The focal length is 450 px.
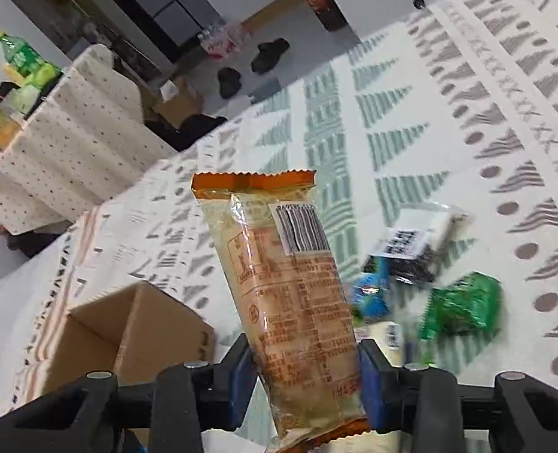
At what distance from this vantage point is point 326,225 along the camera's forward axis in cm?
44.6

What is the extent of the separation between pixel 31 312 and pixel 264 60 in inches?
63.28

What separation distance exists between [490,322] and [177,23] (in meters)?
3.513

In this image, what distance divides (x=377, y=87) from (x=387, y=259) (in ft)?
0.988

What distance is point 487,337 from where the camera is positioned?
0.871ft

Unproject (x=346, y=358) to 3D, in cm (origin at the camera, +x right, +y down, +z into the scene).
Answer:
(2.0, 3.9, 12.7)

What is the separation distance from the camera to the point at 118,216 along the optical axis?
0.844 metres

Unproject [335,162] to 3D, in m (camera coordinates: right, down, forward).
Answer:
(0.064, -0.074, 0.505)

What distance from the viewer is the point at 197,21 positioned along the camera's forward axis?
3.184 meters

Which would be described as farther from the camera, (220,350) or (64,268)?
(64,268)

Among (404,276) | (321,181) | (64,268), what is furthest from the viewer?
(64,268)

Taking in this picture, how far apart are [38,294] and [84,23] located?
276.6cm

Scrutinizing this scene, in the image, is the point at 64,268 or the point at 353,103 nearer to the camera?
the point at 353,103

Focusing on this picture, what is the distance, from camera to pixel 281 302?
0.129m

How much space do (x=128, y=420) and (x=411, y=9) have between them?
167.2 centimetres

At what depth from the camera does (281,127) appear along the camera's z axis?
0.646 meters

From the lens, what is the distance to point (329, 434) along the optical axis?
0.119 metres

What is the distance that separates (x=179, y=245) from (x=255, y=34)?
7.440ft

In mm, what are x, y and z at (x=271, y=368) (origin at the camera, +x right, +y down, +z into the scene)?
(-2, 40, 121)

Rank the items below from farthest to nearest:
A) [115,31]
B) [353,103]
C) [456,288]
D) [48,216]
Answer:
[115,31] > [48,216] > [353,103] > [456,288]

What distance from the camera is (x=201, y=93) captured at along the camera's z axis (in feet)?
8.043

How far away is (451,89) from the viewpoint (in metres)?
0.447

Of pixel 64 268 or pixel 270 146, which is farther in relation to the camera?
pixel 64 268
